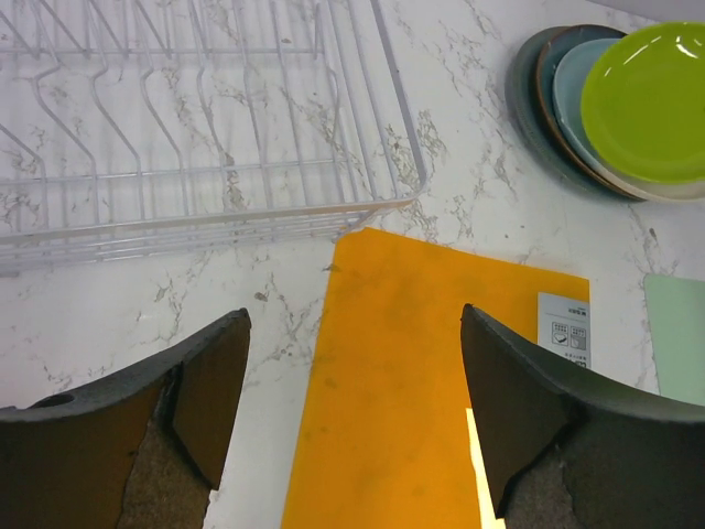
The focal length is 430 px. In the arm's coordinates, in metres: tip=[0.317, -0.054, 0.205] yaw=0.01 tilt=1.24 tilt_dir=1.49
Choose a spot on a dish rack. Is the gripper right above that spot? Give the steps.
Dish rack: pixel (170, 126)
Where the gripper would land: (292, 375)
Error right in the image: about -0.112 m
Error up in the image: about 0.198 m
Image right, in the arm's axes = (cos(yaw), sin(yaw)) = (cos(0.01), sin(0.01)) = (1.000, 0.010)
Image up, in the arm's axes = (-sin(yaw), cos(yaw)) = (-0.010, 1.000)
Move = error right * image right + error up * image up = -0.112 * (1.000, 0.010) + 0.198 * (-0.010, 1.000) = (-0.114, 0.197) m
Target = tip + move = (0.317, -0.054) + (-0.114, 0.197) = (0.203, 0.143) m
Distance to move = sqrt((-0.114)^2 + 0.197^2) = 0.228 m
Lined up (within 0.02 m)? 0.228 >= 0.02, so no
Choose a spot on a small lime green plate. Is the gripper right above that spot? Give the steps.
Small lime green plate: pixel (642, 104)
Where the gripper would land: (292, 375)
Error right in the image: about 0.324 m
Error up in the image: about 0.259 m
Image right, in the arm's axes = (cos(yaw), sin(yaw)) = (cos(0.01), sin(0.01)) = (1.000, 0.010)
Image up, in the arm's axes = (-sin(yaw), cos(yaw)) = (-0.010, 1.000)
Move = error right * image right + error up * image up = 0.324 * (1.000, 0.010) + 0.259 * (-0.010, 1.000) = (0.321, 0.262) m
Target = tip + move = (0.317, -0.054) + (0.321, 0.262) = (0.638, 0.208) m
Distance to move = sqrt(0.321^2 + 0.262^2) = 0.414 m
Lined up (within 0.02 m)? 0.414 >= 0.02, so no
